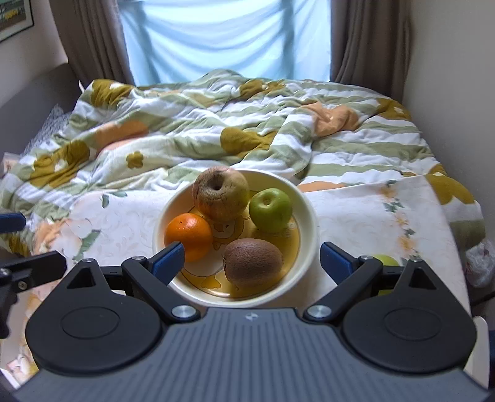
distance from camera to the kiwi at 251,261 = 223 millimetres.
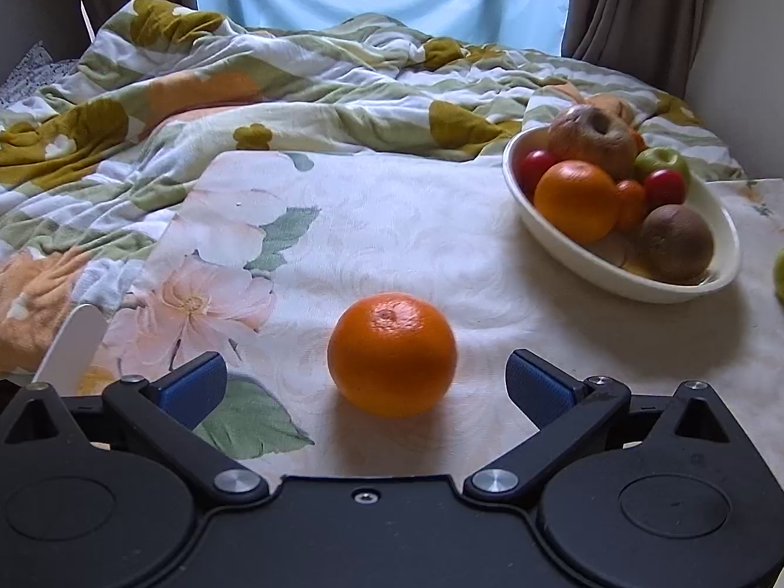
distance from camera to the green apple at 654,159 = 279 millimetres.
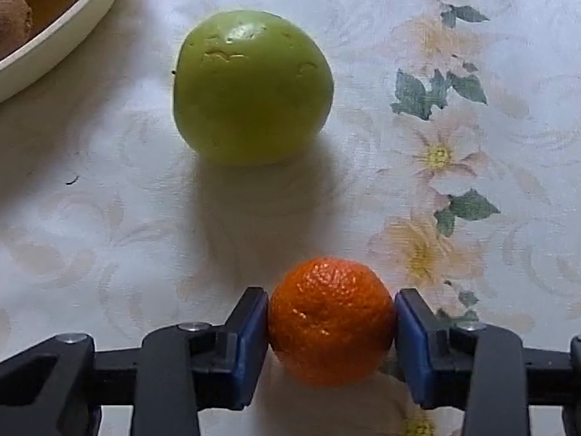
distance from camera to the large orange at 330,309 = 126 millimetres.
